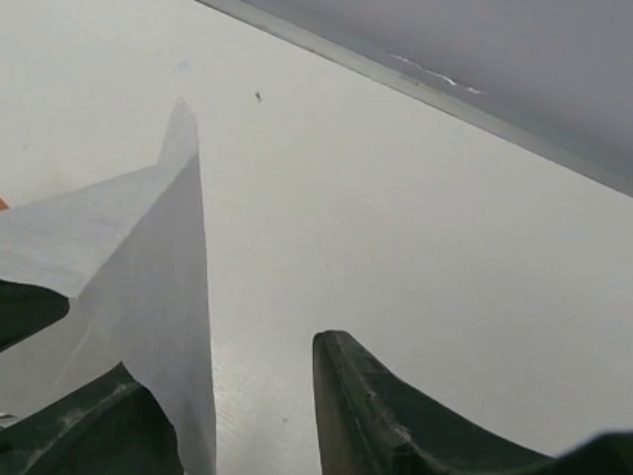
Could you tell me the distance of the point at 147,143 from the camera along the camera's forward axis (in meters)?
0.56

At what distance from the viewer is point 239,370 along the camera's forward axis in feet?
1.57

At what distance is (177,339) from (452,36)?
49.2 centimetres

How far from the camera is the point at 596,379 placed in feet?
1.60

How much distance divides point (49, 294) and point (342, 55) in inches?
20.48

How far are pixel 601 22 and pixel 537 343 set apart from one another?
0.25 meters

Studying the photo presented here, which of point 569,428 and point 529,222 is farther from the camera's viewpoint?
point 529,222

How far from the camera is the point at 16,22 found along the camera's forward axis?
2.004 feet

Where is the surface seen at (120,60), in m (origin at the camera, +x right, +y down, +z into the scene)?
(-0.197, -0.178, 0.595)

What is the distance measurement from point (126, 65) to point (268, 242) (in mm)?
241

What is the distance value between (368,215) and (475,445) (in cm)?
46.5

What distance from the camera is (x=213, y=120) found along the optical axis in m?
0.57

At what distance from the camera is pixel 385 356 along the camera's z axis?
48.9 centimetres

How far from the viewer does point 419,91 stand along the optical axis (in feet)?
1.95

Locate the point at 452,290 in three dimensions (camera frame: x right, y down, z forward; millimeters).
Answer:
(113, 45, 513)

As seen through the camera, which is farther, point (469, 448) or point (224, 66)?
point (224, 66)

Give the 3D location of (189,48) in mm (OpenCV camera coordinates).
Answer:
(-129, -191, 603)

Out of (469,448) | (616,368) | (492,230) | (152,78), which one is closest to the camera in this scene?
(469,448)

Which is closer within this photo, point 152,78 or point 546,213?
point 546,213

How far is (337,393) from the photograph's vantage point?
10.6 cm

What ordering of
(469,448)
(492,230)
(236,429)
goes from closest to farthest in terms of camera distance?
(469,448) < (236,429) < (492,230)

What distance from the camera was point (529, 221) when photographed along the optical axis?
0.54 metres

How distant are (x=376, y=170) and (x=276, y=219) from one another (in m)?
0.10
